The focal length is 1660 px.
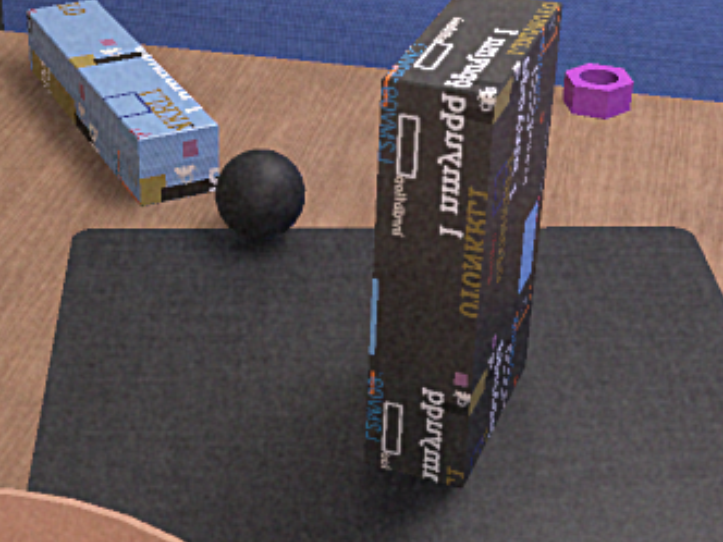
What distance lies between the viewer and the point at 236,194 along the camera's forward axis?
2.505 feet

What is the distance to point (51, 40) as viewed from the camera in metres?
0.899

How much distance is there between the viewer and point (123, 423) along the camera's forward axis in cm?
65.7

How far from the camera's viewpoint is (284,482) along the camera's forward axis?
630mm

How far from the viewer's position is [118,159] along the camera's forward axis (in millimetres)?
831

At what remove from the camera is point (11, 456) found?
0.636 metres

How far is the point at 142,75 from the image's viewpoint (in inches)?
33.82

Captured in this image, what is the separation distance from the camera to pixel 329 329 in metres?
0.723

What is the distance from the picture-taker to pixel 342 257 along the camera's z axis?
2.547 ft
